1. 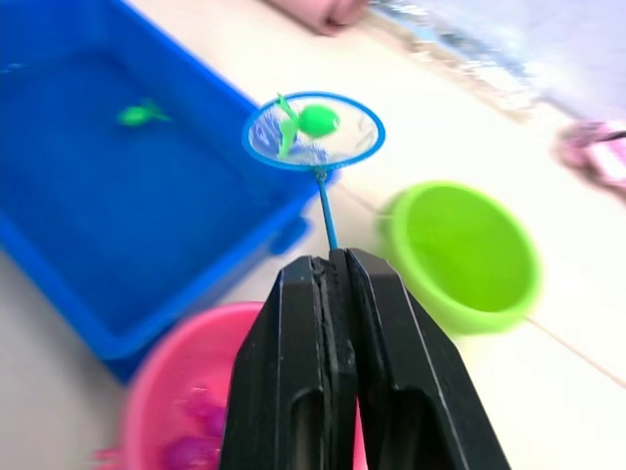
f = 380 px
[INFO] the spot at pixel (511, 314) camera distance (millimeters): 248
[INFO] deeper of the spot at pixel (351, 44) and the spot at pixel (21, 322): spot at pixel (351, 44)
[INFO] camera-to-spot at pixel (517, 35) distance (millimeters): 586
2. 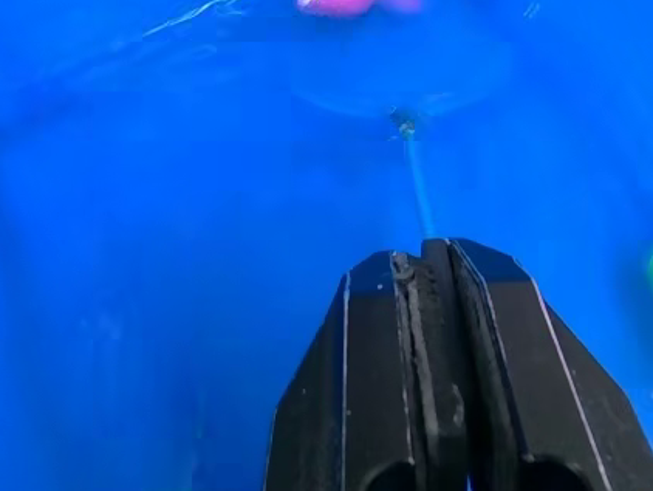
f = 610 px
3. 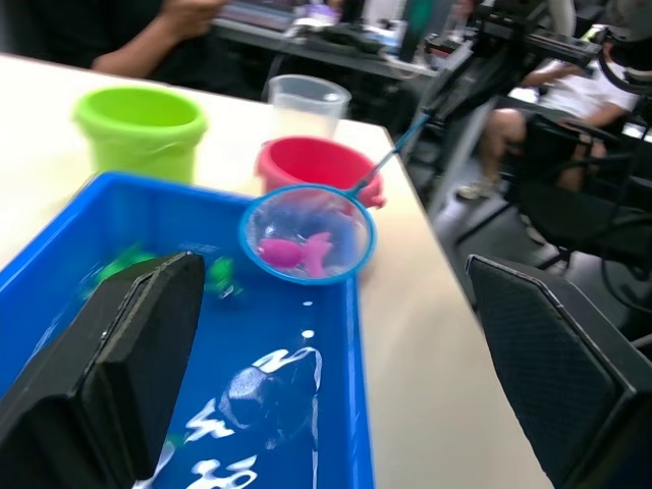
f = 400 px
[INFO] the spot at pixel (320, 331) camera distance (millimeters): 276
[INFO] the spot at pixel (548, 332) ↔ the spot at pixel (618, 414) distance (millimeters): 15
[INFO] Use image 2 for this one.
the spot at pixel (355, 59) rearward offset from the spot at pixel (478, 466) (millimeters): 108
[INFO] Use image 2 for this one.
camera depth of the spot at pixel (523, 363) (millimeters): 62
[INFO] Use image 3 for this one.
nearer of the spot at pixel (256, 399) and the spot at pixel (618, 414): spot at pixel (618, 414)
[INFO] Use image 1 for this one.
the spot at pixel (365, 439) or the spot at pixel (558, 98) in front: spot at pixel (365, 439)
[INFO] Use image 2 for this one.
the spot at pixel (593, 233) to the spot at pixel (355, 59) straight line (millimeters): 82
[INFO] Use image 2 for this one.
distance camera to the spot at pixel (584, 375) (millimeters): 62
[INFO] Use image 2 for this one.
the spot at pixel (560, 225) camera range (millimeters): 146
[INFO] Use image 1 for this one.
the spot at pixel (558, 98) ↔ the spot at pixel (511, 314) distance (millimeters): 480
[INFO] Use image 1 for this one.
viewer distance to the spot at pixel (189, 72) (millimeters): 301
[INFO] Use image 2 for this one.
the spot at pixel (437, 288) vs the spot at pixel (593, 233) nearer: spot at pixel (437, 288)
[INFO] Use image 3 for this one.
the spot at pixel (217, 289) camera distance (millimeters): 300
